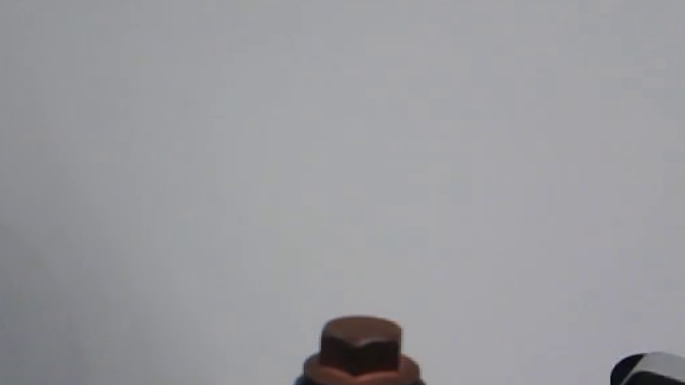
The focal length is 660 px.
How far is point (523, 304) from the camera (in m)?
0.65
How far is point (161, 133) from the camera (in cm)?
72.9
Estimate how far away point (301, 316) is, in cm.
72.5
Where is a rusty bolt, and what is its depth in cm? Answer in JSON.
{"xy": [361, 355], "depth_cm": 10.9}
